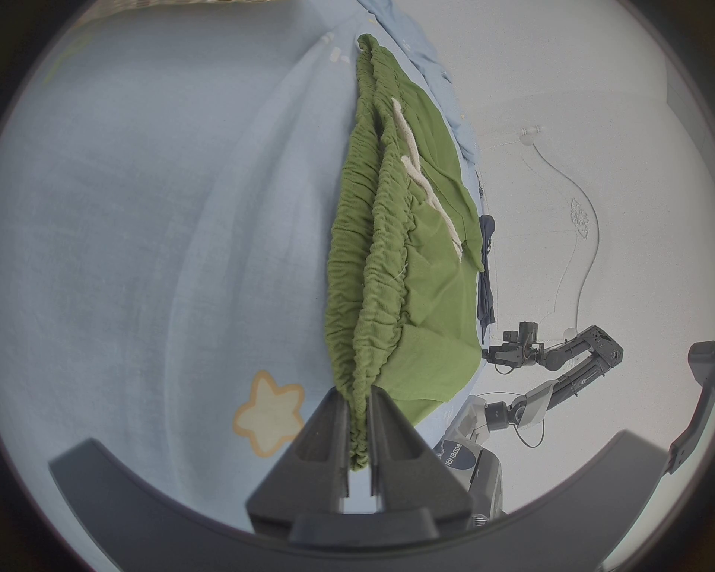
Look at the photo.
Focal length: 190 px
real distance the point at (293, 424) to the point at (194, 225):
9.0cm
closest to lens, the point at (281, 421) or the point at (524, 290):
the point at (281, 421)
measured distance the point at (242, 314) to the point at (524, 290):
111.4cm
the point at (293, 424) camera depth:
7.4cm
nearest pick (the point at (498, 219), the point at (194, 225)):
the point at (194, 225)
shallower of the point at (242, 314) and the point at (505, 140):
the point at (242, 314)
